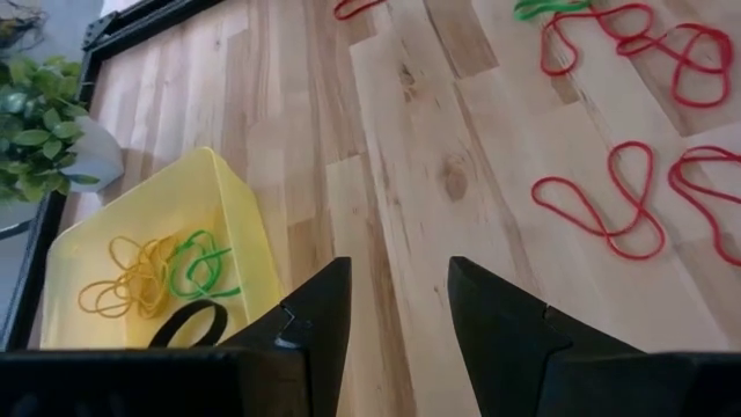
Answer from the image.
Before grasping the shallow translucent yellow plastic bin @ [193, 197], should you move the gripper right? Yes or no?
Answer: No
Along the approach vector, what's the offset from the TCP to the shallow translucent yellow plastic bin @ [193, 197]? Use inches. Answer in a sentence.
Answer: Along the gripper's pointing direction, the shallow translucent yellow plastic bin @ [193, 197] lies ahead of the fingertips by 9.7 in.
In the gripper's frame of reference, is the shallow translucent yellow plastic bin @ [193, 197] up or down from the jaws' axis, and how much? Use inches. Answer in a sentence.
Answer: The up/down move of the end effector in its own frame that lines it up with the shallow translucent yellow plastic bin @ [193, 197] is 2.2 in down.
